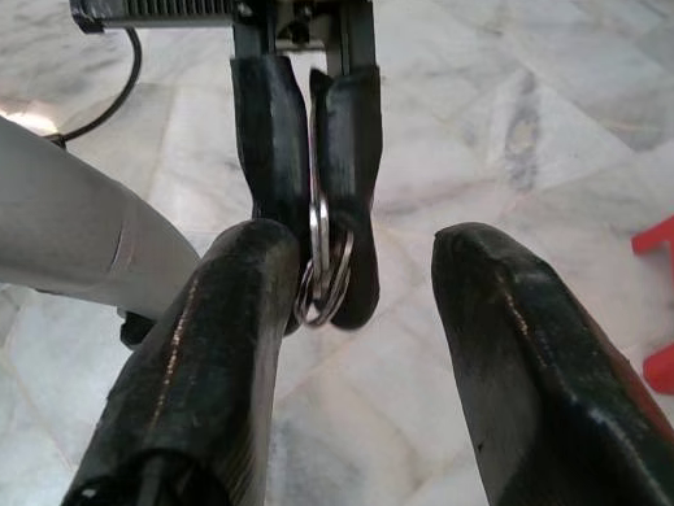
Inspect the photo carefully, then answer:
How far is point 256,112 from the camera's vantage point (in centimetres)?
12.7

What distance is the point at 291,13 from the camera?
5.52 inches

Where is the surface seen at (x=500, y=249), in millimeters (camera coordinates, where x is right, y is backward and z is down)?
(25, -79, -1)

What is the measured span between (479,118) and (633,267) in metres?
0.46

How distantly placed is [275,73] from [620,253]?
1.08m

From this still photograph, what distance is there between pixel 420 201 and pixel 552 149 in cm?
35.1

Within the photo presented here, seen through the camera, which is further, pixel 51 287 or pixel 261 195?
pixel 51 287

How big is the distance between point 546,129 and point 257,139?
1195 mm

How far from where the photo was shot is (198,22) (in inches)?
6.23

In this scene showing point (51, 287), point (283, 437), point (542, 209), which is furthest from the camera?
point (542, 209)

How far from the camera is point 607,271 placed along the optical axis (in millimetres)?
1009

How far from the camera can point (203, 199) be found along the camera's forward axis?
1.03m

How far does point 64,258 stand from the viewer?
0.33 m

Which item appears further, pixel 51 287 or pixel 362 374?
pixel 362 374

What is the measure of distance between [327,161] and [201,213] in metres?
0.93

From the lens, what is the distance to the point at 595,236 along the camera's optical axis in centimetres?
104.6

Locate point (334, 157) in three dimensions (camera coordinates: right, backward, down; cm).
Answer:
(-0.1, -12.3, -2.3)

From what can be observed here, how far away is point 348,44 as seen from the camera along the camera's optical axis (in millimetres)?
139

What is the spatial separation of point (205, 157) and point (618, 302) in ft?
2.87

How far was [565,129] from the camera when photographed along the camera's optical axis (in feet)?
3.88

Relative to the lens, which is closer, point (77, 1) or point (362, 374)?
point (77, 1)

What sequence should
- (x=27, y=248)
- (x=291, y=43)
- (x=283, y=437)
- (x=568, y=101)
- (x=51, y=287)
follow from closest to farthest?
(x=291, y=43), (x=27, y=248), (x=51, y=287), (x=283, y=437), (x=568, y=101)

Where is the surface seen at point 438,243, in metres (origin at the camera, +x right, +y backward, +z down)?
(0.020, -0.100, -0.002)
